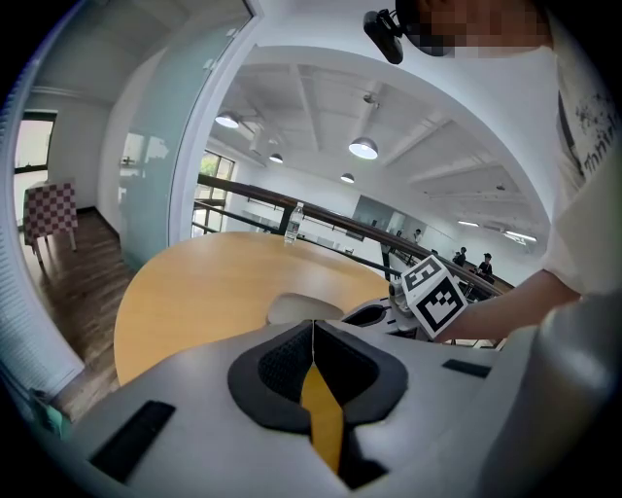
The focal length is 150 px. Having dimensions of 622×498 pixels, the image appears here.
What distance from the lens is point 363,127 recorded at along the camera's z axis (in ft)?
7.398

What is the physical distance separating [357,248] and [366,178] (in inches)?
82.99

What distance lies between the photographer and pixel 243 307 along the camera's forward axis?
0.268 m

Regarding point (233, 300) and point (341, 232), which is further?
point (341, 232)

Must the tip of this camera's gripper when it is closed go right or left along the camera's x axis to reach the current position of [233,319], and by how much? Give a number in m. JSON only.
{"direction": "left", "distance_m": 0.147}

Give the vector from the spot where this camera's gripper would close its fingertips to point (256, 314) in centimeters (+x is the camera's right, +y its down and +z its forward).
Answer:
(-11.3, 7.6, 15.1)

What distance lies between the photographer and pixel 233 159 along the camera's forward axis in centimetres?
321.8

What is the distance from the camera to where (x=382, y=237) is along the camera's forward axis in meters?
0.725

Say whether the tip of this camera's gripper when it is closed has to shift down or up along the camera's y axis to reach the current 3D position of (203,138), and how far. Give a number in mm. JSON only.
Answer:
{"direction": "up", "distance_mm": 651}

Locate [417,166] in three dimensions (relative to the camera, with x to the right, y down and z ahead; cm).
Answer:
(267.2, -204.0, 292.0)

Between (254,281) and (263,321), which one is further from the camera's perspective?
(254,281)

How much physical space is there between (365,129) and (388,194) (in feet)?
7.021

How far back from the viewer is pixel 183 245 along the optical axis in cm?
37.5

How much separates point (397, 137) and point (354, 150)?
1.729 m

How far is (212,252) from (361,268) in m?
0.606

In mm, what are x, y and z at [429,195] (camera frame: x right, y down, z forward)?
(3784, -1671, 3800)

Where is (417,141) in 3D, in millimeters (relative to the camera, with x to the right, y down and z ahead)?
(1921, -1922, 1946)

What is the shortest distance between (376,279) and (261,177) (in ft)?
15.166

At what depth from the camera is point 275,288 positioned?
35.8 centimetres

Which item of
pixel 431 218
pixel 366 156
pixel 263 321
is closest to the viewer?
pixel 263 321

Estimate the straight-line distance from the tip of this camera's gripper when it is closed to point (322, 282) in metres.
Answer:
0.344

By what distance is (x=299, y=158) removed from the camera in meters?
3.922

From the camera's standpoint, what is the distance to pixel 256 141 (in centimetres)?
229.5

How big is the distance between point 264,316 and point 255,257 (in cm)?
24.5

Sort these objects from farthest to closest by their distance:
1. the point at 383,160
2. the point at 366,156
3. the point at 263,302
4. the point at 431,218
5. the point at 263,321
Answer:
the point at 431,218
the point at 383,160
the point at 366,156
the point at 263,302
the point at 263,321

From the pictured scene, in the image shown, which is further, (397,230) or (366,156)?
(397,230)

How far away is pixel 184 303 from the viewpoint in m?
0.216
